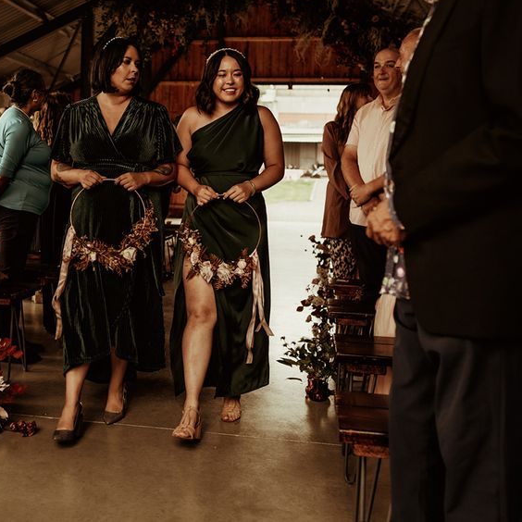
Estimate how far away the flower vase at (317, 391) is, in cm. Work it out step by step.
Endpoints: (305, 391), (332, 391)
True size ≈ 14.6 cm
Size in pixels = 332 − 305 = 27 px
Focal length ≈ 770 px
Distance = focal length × true size / size in pixels = 770 × 14.6 / 27 = 416.4 cm
